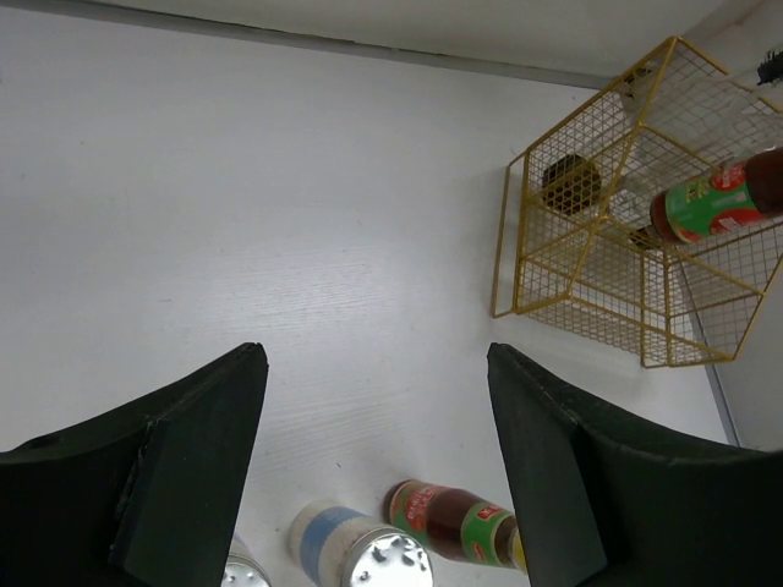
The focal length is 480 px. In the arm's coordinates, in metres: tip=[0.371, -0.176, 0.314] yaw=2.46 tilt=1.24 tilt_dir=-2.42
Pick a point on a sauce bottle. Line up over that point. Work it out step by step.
Sauce bottle: pixel (460, 526)
Going straight down, the gripper lands at: (239, 418)
Gap right in the image ~ 0.145 m
Gap up in the image ~ -0.081 m
Image right, in the arm's axes = (cos(yaw), sin(yaw)) = (cos(2.46), sin(2.46)) = (-0.777, 0.630)
Image up, in the arm's axes = (-sin(yaw), cos(yaw)) = (-0.630, -0.777)
Move = gap right * image right + gap up * image up = 0.145 * (-0.777, 0.630) + (-0.081) * (-0.630, -0.777) = (-0.062, 0.154) m
Goal = tip + move = (0.371, -0.176) + (-0.062, 0.154) = (0.309, -0.022) m
Distance to move = sqrt((-0.062)**2 + 0.154**2) = 0.166 m
Already lined up (within 0.02 m)? 0.166 >= 0.02, so no
